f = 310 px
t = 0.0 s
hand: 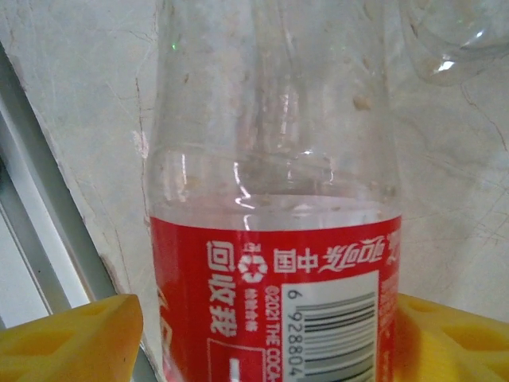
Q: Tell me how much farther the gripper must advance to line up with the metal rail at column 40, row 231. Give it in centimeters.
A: 3.4 cm
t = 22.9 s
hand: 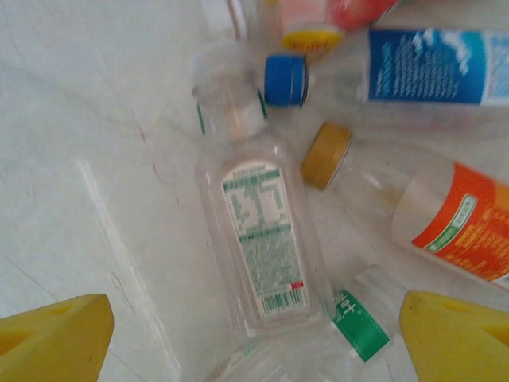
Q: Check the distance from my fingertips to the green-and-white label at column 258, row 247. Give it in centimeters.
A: 6.4 cm
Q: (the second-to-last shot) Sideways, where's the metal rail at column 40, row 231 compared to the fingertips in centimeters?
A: 8.4 cm left
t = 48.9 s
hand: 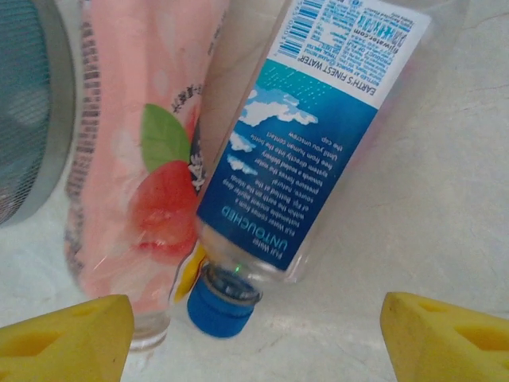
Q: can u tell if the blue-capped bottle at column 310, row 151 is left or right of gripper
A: right
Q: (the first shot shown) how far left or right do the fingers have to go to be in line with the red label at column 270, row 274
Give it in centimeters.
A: 0.2 cm right
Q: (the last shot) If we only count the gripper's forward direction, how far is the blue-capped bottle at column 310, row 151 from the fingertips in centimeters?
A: 2.8 cm
